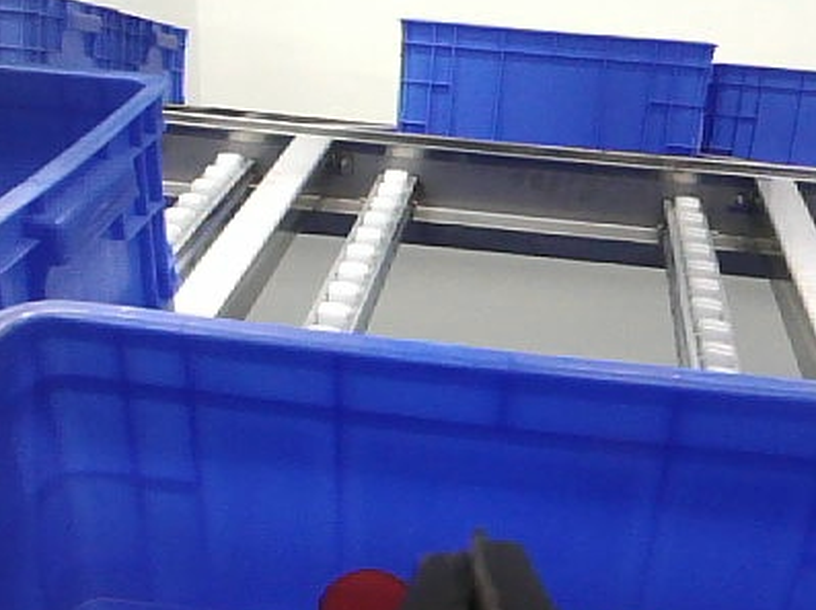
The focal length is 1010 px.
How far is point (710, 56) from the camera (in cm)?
139.3
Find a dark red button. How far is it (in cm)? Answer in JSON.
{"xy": [360, 602], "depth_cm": 40.6}
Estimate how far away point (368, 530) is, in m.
0.46
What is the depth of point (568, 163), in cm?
107.0
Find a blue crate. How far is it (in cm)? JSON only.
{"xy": [479, 83], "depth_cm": 143.5}
